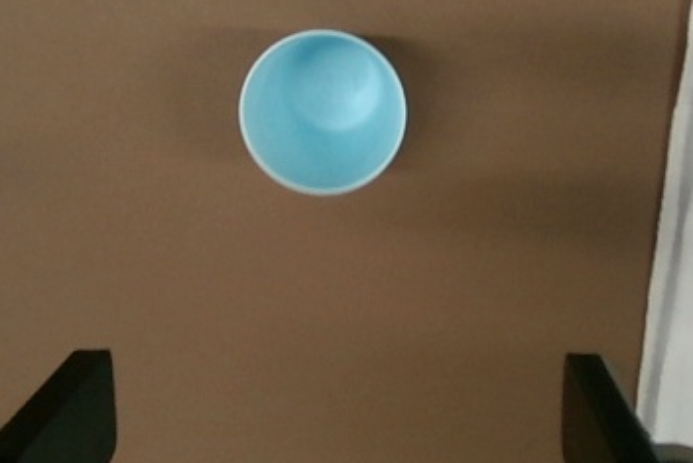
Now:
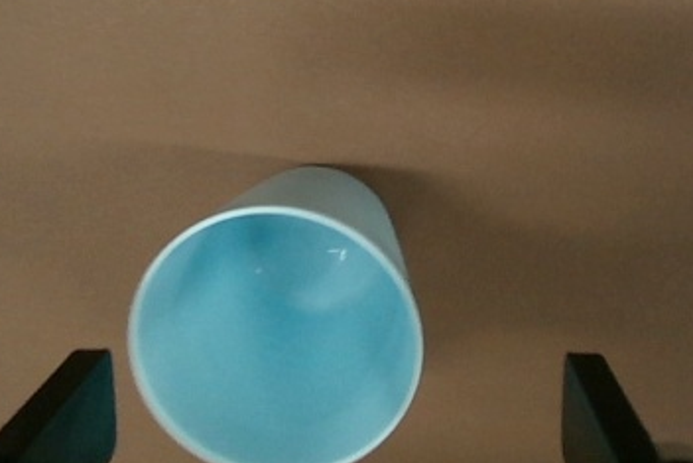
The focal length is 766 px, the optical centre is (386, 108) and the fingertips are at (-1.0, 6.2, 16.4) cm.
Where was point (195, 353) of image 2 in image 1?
[272, 138]
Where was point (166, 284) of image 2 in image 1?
[255, 92]
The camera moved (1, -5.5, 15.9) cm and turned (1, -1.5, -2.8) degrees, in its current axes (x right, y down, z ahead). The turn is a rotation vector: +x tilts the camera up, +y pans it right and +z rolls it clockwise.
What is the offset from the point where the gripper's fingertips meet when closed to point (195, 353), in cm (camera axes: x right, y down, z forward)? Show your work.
Match in image 1: (272, 138)
Lens distortion: small
Without the rotation = (272, 138) rotated by (-1, 1.5, 2.8) degrees = (291, 146)
Disparity in y = 146 - 353 = -207 px
Pixels from centre = 146 - 108 = 38 px
Depth = (focal length * move down - pixels from centre * move ahead) / disparity = (766 * (-5.5) - 38 * 15.9) / (-207) = (-4213 - 604.2) / (-207) = -4817.2 / (-207) = 23.3 cm
Right of the camera = (x - centre x) * depth / focal length = (195 - 386) * 23.3 / 766 = -5.8 cm
Down from the camera = (y - centre y) * depth / focal length = (353 - 108) * 23.3 / 766 = 7.5 cm
From the fingertips = (right, down, depth) - fingertips = (-5.8, 7.5, 23.3) - (-1.0, 6.2, 16.4) = (-4.8, 1.3, 6.9) cm
If I closed now, would that point be between the fingertips? no
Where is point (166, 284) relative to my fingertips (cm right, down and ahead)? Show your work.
Match in image 1: (255, 92)
Lens distortion: small
Without the rotation = (255, 92) rotated by (-1, 1.5, 2.8) degrees = (276, 100)
Disparity in y = 100 - 284 = -184 px
Pixels from centre = 100 - 108 = -8 px
Depth = (focal length * move down - pixels from centre * move ahead) / disparity = (766 * (-5.5) - (-8) * 15.9) / (-184) = (-4213 - (-127.2)) / (-184) = -4085.8 / (-184) = 22.2 cm
Right of the camera = (x - centre x) * depth / focal length = (166 - 386) * 22.2 / 766 = -6.4 cm
Down from the camera = (y - centre y) * depth / focal length = (284 - 108) * 22.2 / 766 = 5.1 cm
From the fingertips = (right, down, depth) - fingertips = (-6.4, 5.1, 22.2) - (-1.0, 6.2, 16.4) = (-5.4, -1.1, 5.8) cm
If I closed now, would that point be between the fingertips? no
